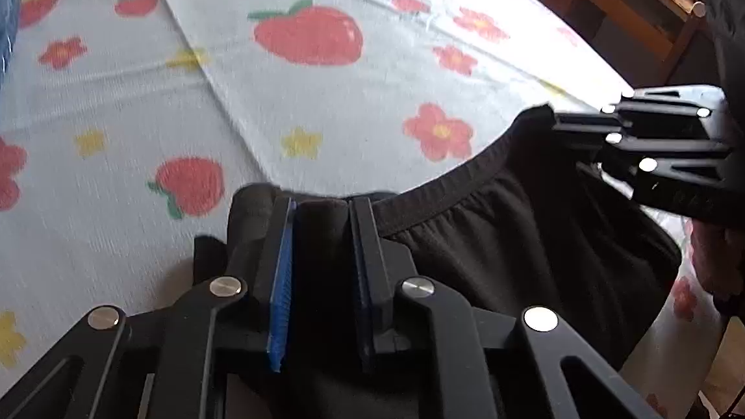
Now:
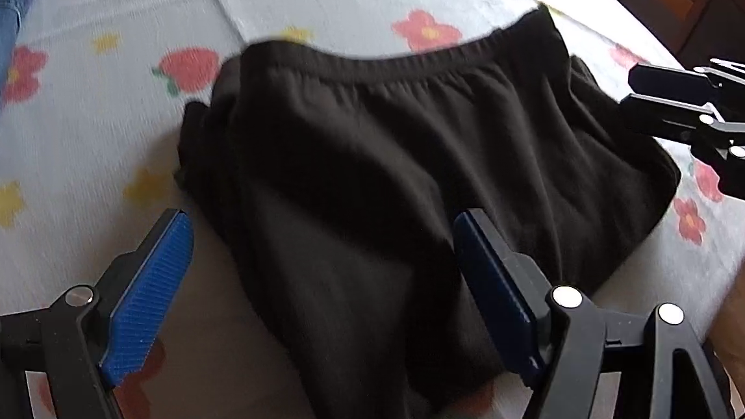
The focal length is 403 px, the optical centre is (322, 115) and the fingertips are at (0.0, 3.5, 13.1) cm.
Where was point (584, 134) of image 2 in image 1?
[595, 233]
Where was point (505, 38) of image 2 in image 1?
[516, 138]
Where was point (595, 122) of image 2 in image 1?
[602, 215]
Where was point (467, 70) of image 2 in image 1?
[485, 187]
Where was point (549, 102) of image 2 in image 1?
[561, 207]
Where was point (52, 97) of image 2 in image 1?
[37, 208]
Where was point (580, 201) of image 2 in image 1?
[591, 309]
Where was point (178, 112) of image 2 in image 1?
[184, 241]
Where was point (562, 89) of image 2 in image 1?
[574, 188]
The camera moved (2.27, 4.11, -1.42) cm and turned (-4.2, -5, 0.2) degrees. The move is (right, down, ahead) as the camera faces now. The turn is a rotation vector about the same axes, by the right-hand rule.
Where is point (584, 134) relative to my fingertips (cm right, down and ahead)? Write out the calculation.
Same point in image 1: (595, 233)
Lens distortion: too large to triangulate
Estimated depth ≈ 16.7 cm
Right of the camera ≈ 12.9 cm
Down from the camera ≈ 0.9 cm
From the fingertips = (right, down, depth) - fingertips = (12.9, 0.9, 16.7) - (0.0, 3.5, 13.1) = (12.9, -2.6, 3.6) cm
Would closing now pinch that exact spot? no
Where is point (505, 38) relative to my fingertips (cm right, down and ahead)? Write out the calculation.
Same point in image 1: (516, 138)
Lens distortion: too large to triangulate
Estimated depth ≈ 18.3 cm
Right of the camera ≈ 9.1 cm
Down from the camera ≈ -3.9 cm
From the fingertips = (right, down, depth) - fingertips = (9.1, -3.9, 18.3) - (0.0, 3.5, 13.1) = (9.1, -7.4, 5.2) cm
Would closing now pinch that exact spot? no
